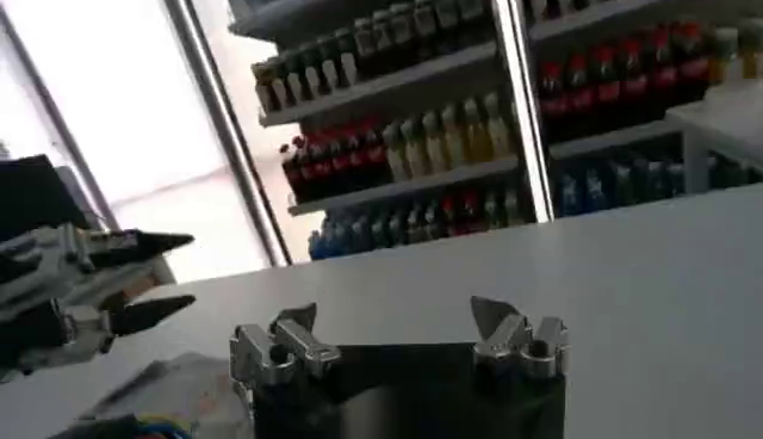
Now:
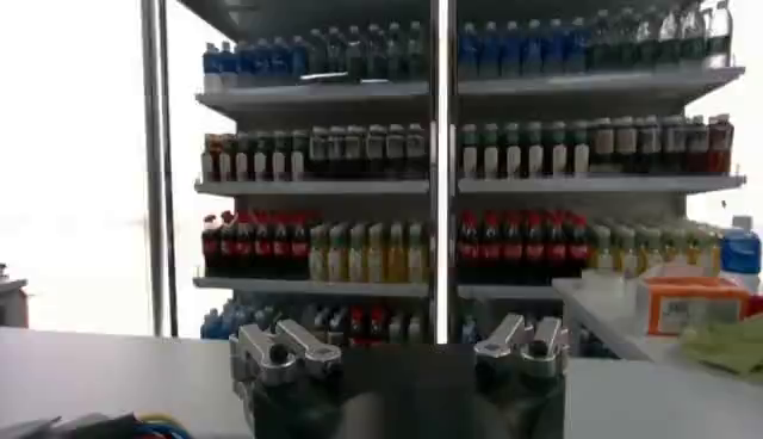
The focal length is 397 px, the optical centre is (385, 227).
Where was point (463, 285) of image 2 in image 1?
[555, 145]
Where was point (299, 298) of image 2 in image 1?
[389, 202]
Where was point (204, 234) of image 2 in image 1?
[284, 165]
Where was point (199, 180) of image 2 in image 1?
[262, 114]
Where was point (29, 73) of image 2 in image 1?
[83, 60]
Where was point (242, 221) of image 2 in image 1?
[314, 142]
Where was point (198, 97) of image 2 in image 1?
[231, 28]
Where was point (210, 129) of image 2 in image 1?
[255, 59]
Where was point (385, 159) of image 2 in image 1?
[440, 30]
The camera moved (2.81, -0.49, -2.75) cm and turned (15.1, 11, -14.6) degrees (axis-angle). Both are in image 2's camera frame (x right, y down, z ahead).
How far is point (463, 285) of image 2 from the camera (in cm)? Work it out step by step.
Same point in image 1: (555, 145)
Lens distortion: small
With the camera's turn undone = (555, 145) rotated by (-15.1, -11, 14.6) degrees = (471, 285)
Shift in x = 471 − 463 = 8 px, too small to triangulate
Estimated depth ≈ 131.0 cm
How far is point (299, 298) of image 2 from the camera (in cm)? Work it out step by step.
Same point in image 1: (389, 202)
Lens distortion: small
With the camera's turn undone = (389, 202) rotated by (-15.1, -11, 14.6) degrees = (304, 299)
Shift in x = 304 − 299 = 5 px, too small to triangulate
Estimated depth ≈ 165.7 cm
